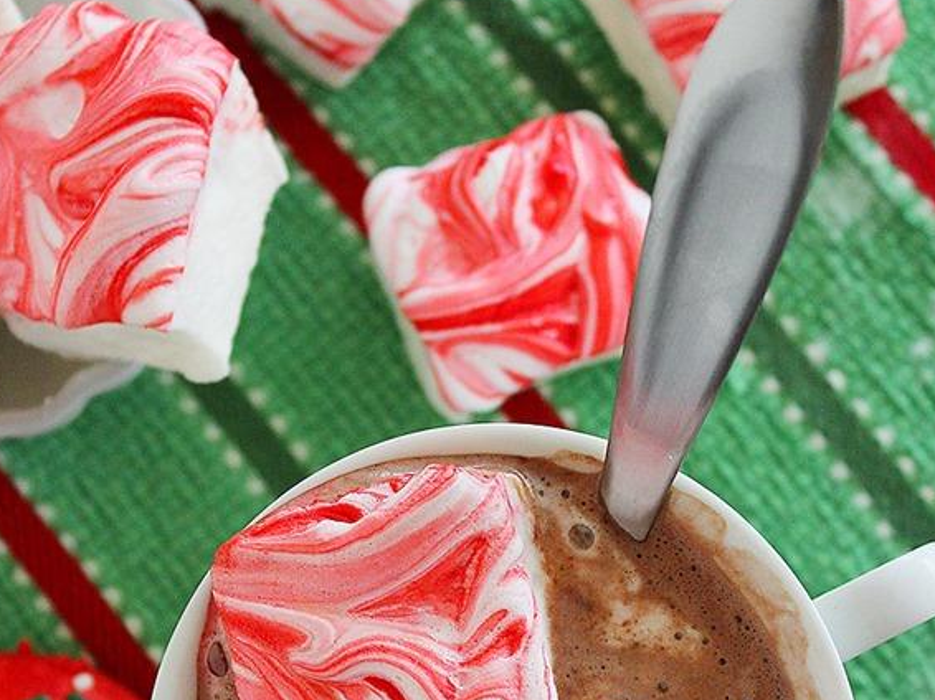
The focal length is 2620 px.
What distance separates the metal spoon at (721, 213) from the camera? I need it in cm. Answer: ~30.1 centimeters
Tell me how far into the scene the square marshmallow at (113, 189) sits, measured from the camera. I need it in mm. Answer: ~331 millimeters
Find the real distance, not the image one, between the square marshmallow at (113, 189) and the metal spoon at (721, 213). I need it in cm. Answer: ~7.9 centimeters
